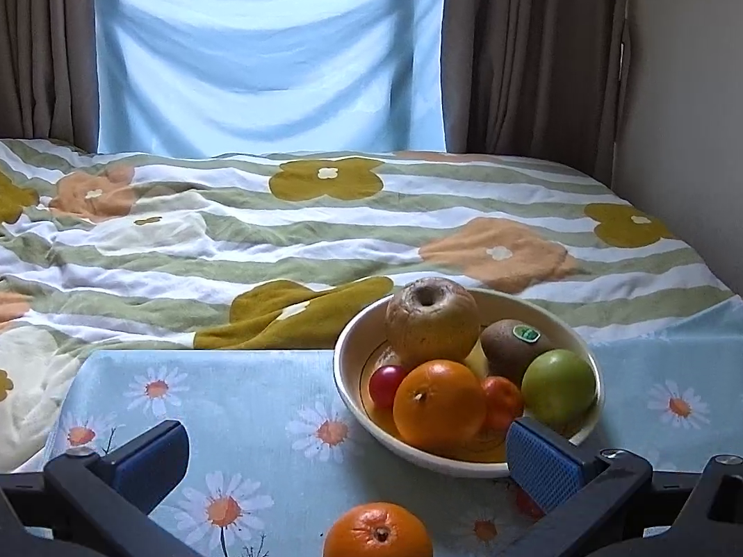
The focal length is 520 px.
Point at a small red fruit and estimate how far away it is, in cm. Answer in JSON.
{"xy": [384, 383], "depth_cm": 35.9}
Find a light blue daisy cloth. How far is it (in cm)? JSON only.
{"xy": [279, 461], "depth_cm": 33.7}
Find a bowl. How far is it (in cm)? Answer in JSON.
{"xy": [361, 348], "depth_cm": 40.6}
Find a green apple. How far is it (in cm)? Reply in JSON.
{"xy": [557, 385], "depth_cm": 32.3}
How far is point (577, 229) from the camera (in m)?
1.042
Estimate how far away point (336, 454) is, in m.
0.343
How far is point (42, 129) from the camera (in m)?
1.370
